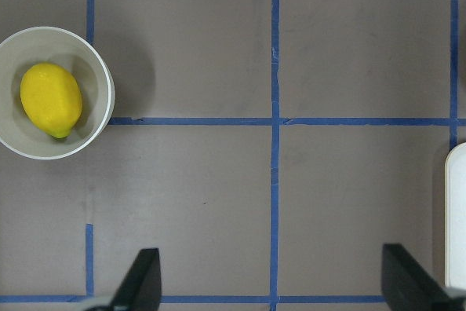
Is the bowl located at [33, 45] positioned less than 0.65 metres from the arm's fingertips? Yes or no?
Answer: yes
